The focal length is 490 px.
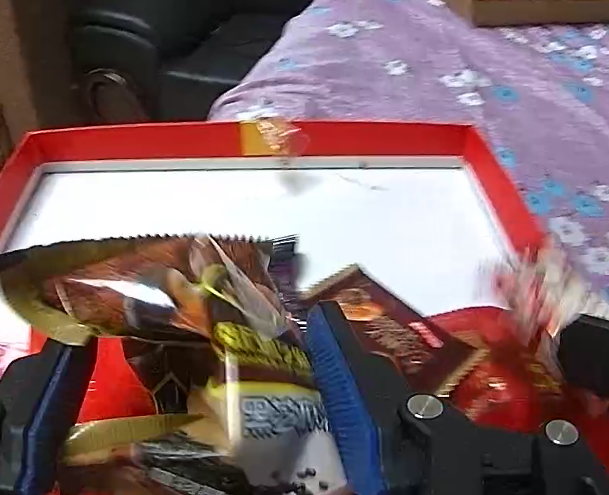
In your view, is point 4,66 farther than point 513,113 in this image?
Yes

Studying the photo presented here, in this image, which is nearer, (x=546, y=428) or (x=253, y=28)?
(x=546, y=428)

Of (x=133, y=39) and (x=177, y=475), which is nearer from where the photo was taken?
(x=177, y=475)

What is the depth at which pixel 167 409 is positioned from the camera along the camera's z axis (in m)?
0.103

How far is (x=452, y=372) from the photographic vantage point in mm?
165

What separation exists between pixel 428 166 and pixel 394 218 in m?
0.049

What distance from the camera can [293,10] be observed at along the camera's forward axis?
137.2 cm

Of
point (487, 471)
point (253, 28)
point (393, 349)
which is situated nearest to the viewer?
point (487, 471)

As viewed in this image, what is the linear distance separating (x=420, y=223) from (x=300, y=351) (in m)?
0.149

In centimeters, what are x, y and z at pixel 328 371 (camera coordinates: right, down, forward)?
(0.6, 2.6, 10.2)

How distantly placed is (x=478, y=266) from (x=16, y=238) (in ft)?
0.741

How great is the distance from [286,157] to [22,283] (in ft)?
0.585

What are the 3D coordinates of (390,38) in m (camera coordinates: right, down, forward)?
(0.084, -0.184, 0.411)

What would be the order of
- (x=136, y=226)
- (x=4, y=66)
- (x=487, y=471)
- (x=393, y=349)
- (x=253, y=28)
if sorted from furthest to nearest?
1. (x=253, y=28)
2. (x=4, y=66)
3. (x=136, y=226)
4. (x=393, y=349)
5. (x=487, y=471)

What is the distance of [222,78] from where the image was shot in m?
1.112

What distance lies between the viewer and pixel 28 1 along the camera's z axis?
931 millimetres

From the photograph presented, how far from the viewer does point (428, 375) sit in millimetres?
163

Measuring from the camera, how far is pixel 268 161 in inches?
10.21

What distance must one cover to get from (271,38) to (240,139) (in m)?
1.144

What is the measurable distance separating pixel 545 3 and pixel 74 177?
0.524 meters

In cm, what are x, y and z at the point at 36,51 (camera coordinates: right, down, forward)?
(-66.1, -48.9, 102.0)

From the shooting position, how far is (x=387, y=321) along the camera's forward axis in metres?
0.184

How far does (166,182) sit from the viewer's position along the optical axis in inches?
9.79
